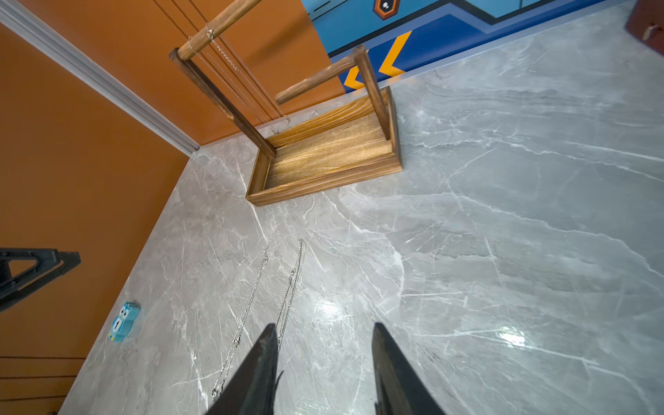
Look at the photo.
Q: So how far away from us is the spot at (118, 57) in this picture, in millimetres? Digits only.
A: 599
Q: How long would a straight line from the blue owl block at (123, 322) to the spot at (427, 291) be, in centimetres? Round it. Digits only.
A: 64
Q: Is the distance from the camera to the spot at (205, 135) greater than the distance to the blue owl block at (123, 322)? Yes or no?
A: yes
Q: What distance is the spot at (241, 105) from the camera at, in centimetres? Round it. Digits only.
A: 66
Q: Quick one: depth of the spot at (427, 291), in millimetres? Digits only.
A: 269
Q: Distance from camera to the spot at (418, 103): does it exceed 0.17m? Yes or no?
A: yes
